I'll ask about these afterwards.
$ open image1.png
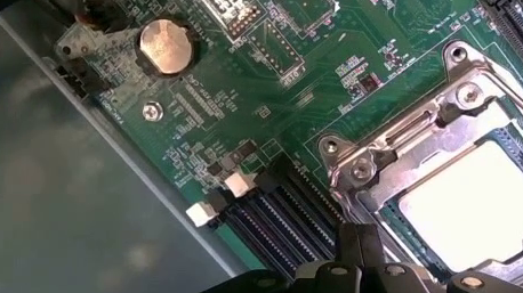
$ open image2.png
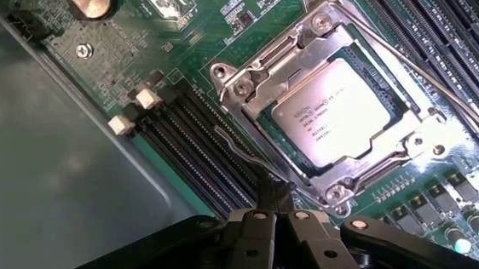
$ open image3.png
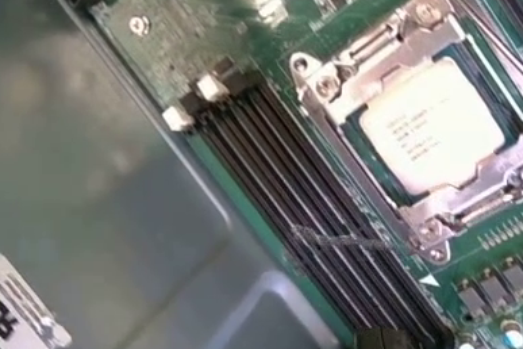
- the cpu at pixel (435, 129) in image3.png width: 1.7 inches
